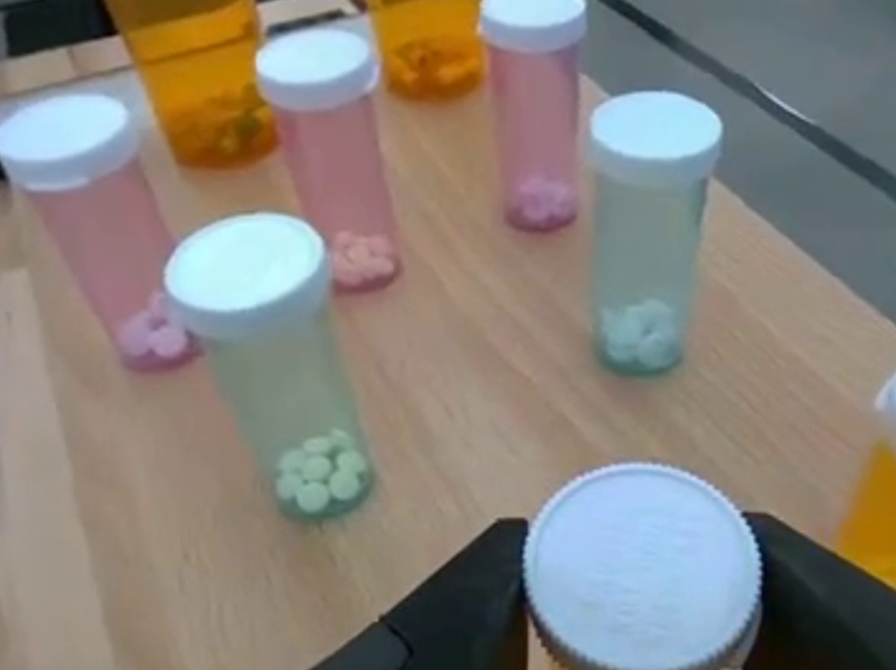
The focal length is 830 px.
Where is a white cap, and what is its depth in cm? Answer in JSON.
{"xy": [638, 546], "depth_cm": 9.1}
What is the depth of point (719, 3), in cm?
268.4
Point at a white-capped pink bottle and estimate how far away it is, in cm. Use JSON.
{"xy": [531, 13], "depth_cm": 19.8}
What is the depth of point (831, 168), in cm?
204.1
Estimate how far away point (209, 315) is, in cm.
13.1
